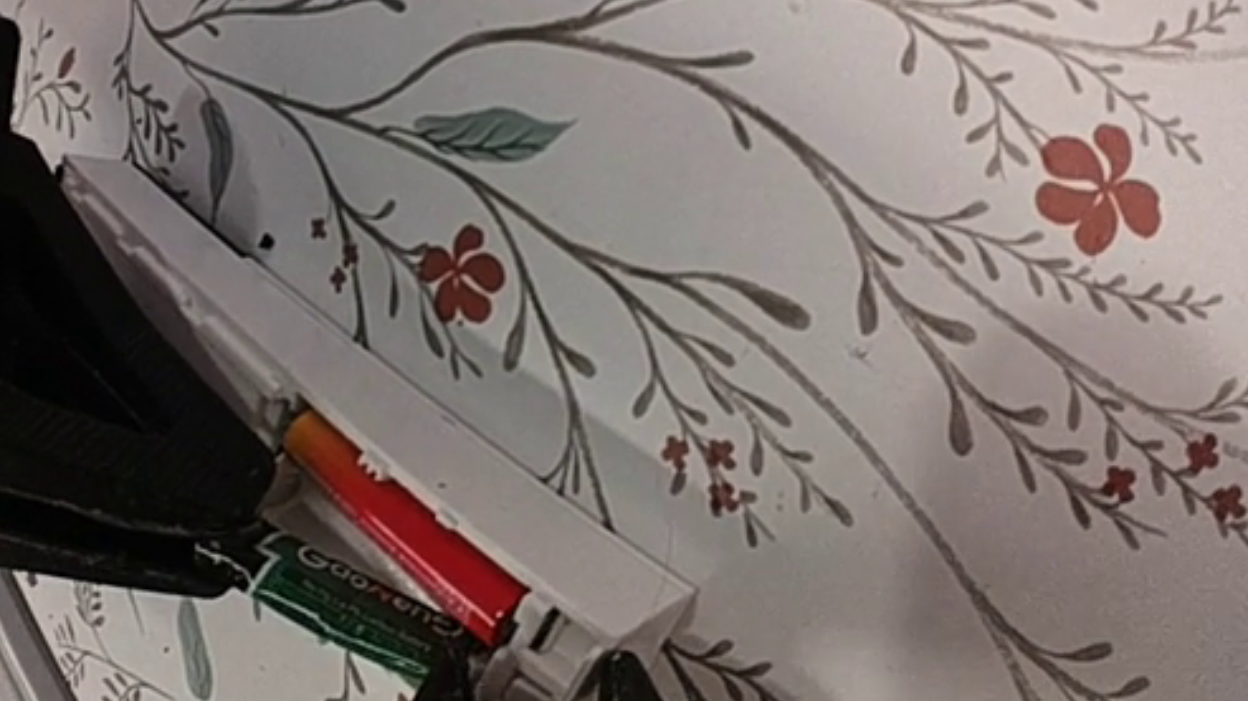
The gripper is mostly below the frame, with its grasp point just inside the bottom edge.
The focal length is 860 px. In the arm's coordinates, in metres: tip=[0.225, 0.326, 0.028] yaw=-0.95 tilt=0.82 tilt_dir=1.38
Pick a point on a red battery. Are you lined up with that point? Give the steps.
Red battery: pixel (474, 590)
Where the gripper would land if lowered straight down: (616, 640)
Error right in the picture ~ -0.008 m
Error up in the picture ~ 0.011 m
Picture right, in the arm's axes = (cos(yaw), sin(yaw)) = (cos(-0.95), sin(-0.95)) = (0.582, -0.813)
Picture up, in the arm's axes = (-sin(yaw), cos(yaw)) = (0.813, 0.582)
Move = error right * picture right + error up * picture up = -0.008 * (0.582, -0.813) + 0.011 * (0.813, 0.582) = (0.004, 0.013) m
Goal = tip + move = (0.225, 0.326) + (0.004, 0.013) = (0.229, 0.339) m
Distance to move = sqrt(0.004**2 + 0.013**2) = 0.014 m
Lined up (within 0.02 m)? 0.014 < 0.02, so yes
